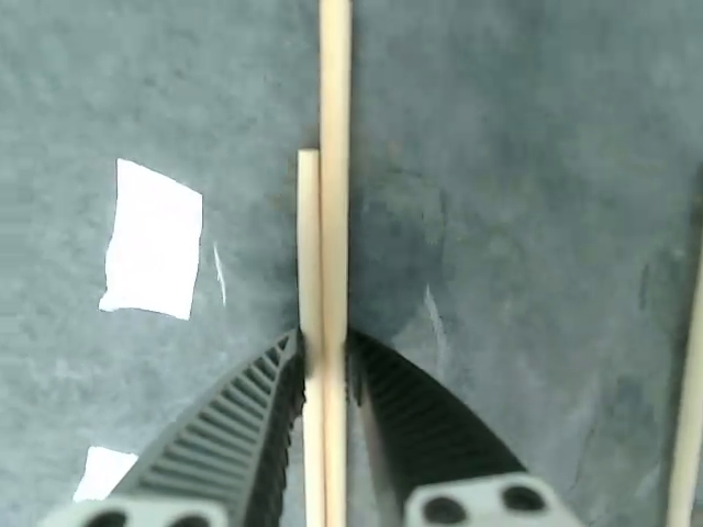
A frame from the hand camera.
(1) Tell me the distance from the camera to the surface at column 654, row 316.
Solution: 119 millimeters
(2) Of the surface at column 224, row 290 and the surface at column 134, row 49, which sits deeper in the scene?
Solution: the surface at column 224, row 290
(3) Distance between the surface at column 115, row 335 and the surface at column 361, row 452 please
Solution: 67 millimeters
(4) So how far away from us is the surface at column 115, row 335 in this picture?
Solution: 117 millimeters
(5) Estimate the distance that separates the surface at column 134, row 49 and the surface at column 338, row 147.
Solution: 42 millimeters
